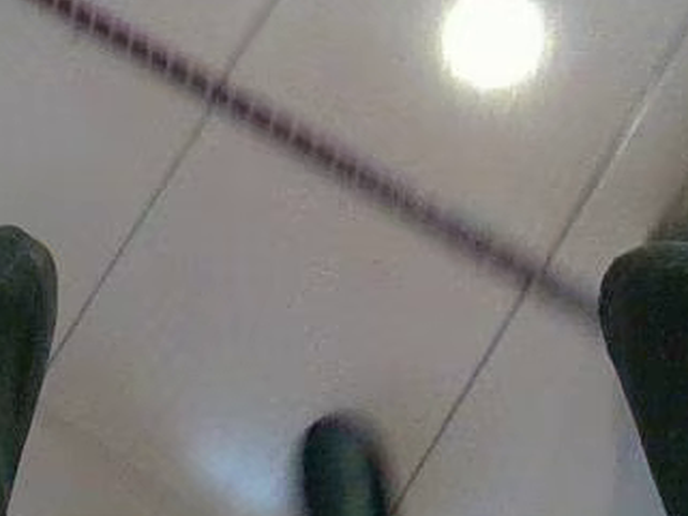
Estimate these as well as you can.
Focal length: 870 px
- How far is the point at x=635, y=48 beyond the point at x=684, y=260 as seen from the camera?
- Looks like 60.1 cm.
- Any idea how far the point at x=684, y=260 is from the point at x=635, y=48?
- My estimate is 65.3 cm.
- what depth is the point at x=112, y=161 at
- 71.0 cm from the camera.
